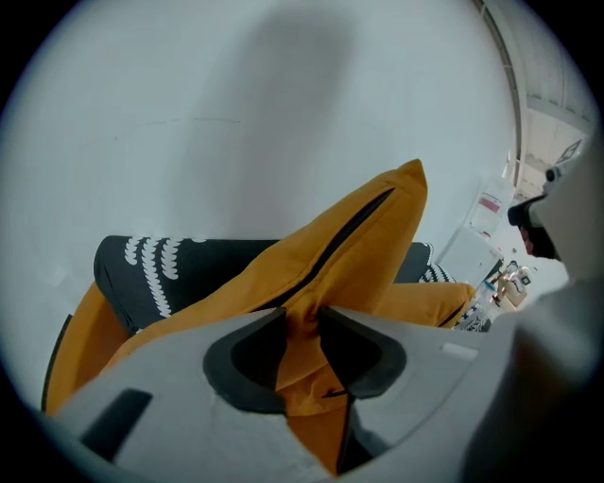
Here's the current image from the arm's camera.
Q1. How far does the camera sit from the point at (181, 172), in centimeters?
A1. The point at (181, 172) is at a depth of 25.2 cm.

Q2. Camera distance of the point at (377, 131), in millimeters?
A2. The point at (377, 131) appears at a camera distance of 311 mm.

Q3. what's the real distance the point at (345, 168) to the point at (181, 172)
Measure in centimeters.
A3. The distance of the point at (345, 168) from the point at (181, 172) is about 41.5 cm.

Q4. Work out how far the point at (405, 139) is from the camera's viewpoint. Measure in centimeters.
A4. The point at (405, 139) sits 33.5 cm from the camera.

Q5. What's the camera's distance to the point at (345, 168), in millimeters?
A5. The depth of the point at (345, 168) is 356 mm.

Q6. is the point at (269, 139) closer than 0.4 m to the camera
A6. Yes

